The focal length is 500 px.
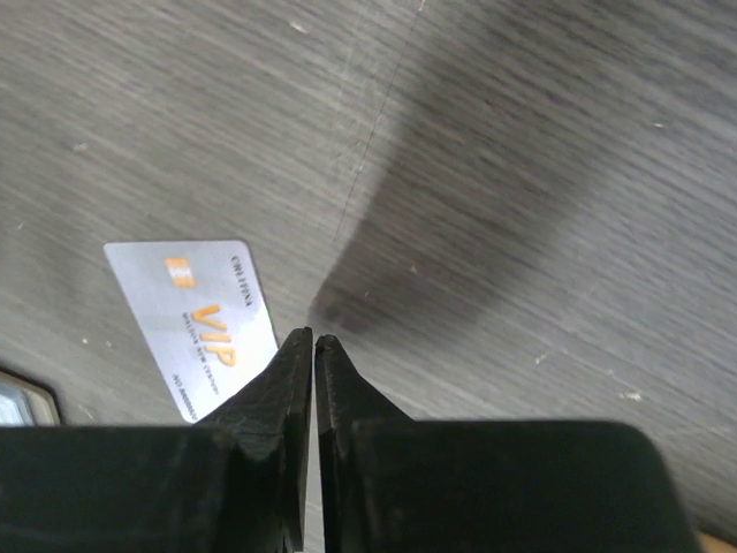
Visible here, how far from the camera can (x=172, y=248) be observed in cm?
15.0

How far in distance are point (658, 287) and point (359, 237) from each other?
2.82 inches

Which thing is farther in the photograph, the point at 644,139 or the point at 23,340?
the point at 23,340

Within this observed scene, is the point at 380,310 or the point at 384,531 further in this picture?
the point at 380,310

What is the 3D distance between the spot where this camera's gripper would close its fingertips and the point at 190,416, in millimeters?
84

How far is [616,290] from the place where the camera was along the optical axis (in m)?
0.125

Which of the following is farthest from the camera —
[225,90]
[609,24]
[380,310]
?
[380,310]

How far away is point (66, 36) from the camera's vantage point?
120mm

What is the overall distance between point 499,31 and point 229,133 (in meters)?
0.066

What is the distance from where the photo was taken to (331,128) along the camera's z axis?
0.118 meters

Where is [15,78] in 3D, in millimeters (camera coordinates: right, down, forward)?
(-98, -55, 129)

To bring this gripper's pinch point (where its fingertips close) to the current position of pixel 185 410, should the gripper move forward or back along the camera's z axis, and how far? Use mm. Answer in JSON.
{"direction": "forward", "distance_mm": 48}

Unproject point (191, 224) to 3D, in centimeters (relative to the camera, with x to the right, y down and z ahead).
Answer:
(-5.2, -1.5, 14.3)

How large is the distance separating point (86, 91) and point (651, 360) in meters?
0.163

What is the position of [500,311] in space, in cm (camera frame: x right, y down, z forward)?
(3.4, 0.9, 13.5)

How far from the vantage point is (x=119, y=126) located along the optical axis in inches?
5.13

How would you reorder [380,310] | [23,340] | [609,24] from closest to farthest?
[609,24] → [380,310] → [23,340]

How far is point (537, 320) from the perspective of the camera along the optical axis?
13.4cm

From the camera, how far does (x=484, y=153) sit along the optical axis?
0.373 ft

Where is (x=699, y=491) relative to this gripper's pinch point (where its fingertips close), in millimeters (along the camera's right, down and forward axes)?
(114, 43, 6)

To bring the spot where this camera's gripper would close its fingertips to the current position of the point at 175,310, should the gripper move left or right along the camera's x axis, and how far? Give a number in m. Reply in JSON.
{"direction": "left", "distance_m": 0.049}

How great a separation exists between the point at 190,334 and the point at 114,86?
0.084 meters

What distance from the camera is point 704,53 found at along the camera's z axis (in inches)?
3.75

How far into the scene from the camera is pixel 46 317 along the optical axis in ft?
0.606

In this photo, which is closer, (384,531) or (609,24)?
(384,531)

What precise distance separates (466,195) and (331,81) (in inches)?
1.60

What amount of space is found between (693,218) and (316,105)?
86 mm
